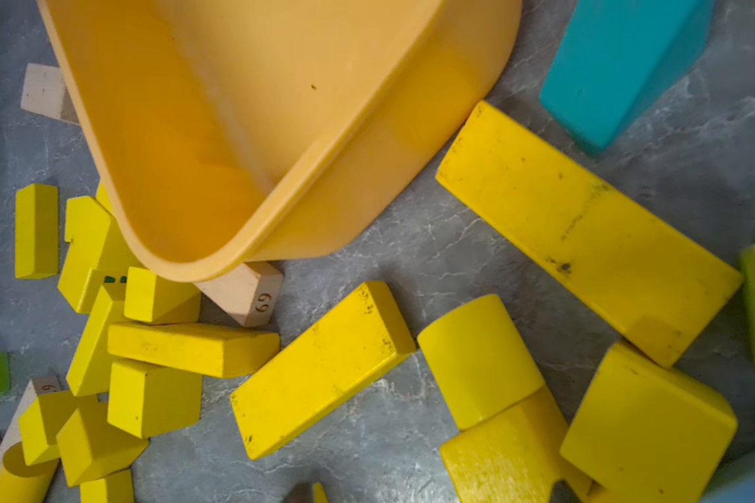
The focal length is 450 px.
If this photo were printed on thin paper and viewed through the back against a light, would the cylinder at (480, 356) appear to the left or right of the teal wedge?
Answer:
right
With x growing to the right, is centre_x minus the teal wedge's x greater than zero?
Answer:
no
